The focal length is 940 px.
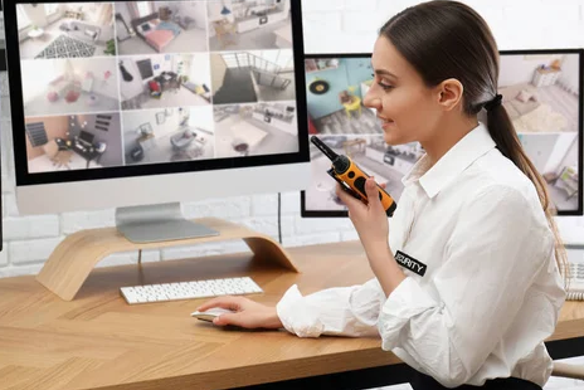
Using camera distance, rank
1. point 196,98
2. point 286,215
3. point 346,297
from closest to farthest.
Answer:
1. point 346,297
2. point 196,98
3. point 286,215

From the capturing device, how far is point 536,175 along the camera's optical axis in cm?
146

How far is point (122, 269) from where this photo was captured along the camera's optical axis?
207 centimetres

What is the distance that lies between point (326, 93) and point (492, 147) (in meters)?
0.72

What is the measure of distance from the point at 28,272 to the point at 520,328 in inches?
55.2

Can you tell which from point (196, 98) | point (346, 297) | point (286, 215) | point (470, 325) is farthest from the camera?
point (286, 215)

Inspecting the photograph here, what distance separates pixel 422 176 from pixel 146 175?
0.67m

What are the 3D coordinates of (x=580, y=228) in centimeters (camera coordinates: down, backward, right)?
(10, -291, 90)

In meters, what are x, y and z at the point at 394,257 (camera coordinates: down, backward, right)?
(0.10, -1.47, 0.16)

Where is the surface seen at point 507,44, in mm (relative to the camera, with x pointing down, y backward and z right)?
(-440, -2732, 631)

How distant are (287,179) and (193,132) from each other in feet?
0.75

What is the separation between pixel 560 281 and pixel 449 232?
0.18 meters

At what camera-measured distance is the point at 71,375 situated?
1.40 meters

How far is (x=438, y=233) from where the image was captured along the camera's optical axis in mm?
1395

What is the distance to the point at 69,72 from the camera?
1863 mm

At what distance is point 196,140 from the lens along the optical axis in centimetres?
196

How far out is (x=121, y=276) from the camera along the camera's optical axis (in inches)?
79.0

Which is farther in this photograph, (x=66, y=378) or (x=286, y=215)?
(x=286, y=215)

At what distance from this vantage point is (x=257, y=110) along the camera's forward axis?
2.01 m

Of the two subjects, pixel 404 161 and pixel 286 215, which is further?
pixel 286 215

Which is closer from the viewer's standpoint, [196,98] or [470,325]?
[470,325]

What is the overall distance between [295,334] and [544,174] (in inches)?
32.3

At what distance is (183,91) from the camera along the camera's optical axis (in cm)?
195
